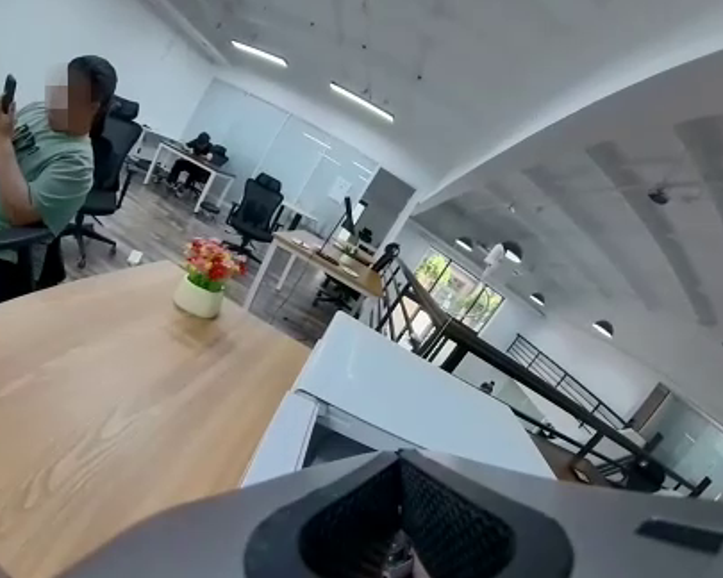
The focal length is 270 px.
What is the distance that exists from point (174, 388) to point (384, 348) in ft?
1.29

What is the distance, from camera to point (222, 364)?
0.56 meters

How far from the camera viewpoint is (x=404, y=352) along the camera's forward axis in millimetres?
475

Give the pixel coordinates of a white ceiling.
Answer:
(531, 15)

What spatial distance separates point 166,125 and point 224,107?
108.7 cm

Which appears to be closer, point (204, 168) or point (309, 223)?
point (204, 168)

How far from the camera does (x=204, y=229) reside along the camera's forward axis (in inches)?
135.67

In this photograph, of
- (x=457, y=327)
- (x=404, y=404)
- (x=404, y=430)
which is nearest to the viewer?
(x=404, y=430)

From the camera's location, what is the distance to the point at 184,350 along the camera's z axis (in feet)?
1.74

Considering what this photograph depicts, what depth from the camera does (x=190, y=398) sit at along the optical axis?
16.95 inches

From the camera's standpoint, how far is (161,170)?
13.321 ft

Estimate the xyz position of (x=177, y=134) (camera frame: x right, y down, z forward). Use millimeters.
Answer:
(-3487, -2944, 4347)

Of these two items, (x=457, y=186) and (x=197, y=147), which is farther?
(x=197, y=147)

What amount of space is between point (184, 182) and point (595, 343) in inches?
350.30

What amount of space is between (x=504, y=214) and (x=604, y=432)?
16.073ft

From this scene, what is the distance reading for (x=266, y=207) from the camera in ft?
10.73

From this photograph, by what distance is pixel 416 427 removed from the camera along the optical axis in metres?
0.28

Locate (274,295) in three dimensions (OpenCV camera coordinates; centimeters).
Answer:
(-95.6, 6.0, 291.1)
